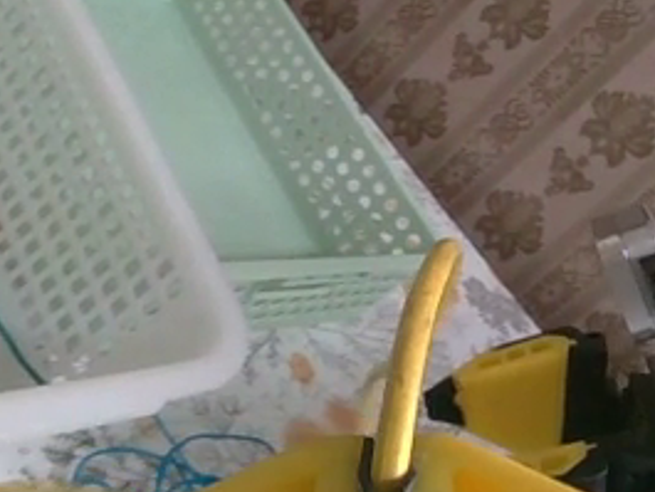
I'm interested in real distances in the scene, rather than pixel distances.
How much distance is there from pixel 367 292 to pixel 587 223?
322mm

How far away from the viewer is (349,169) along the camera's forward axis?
2.219ft

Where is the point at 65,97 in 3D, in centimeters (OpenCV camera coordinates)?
(-12.3, -7.0, 45.2)

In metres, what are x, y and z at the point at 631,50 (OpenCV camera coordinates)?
(0.261, -0.168, 0.805)

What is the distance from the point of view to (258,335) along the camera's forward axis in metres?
0.580

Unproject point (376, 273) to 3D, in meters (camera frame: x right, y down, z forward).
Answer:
(0.029, 0.015, 0.569)

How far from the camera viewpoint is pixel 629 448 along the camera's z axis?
0.323 meters

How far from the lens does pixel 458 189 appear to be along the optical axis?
0.911m

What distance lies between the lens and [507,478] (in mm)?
83

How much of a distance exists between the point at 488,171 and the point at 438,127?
65 millimetres

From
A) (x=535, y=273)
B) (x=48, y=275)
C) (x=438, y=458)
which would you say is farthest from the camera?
(x=535, y=273)

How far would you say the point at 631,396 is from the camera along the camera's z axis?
1.172 ft

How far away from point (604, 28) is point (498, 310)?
26.0 cm

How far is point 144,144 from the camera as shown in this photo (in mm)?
432

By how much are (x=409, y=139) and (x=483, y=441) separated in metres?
0.548

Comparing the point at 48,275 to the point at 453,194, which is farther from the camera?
the point at 453,194

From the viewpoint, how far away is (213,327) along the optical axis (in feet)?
1.287

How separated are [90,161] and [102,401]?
0.488 ft

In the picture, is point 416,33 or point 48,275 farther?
point 416,33

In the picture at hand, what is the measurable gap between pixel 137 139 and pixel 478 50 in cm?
51.7

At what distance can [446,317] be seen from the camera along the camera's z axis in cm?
73.9

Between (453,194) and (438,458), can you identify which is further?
(453,194)

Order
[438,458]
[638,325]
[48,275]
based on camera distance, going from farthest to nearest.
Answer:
[48,275] > [638,325] > [438,458]
